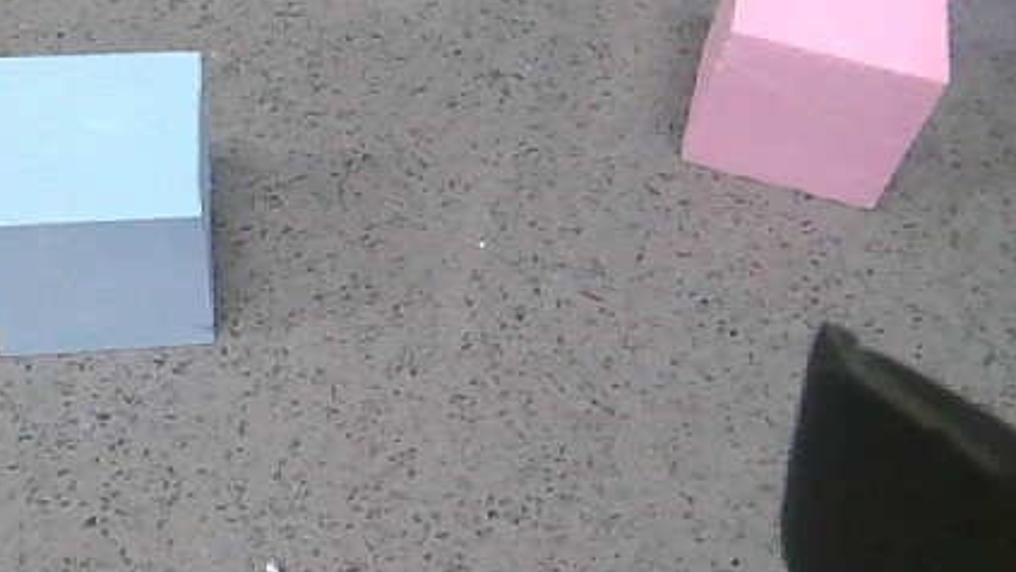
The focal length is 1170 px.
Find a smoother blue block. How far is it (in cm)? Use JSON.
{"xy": [85, 217], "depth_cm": 29.5}
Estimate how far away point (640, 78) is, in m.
0.423
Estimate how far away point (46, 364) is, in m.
0.337
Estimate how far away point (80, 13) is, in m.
0.435
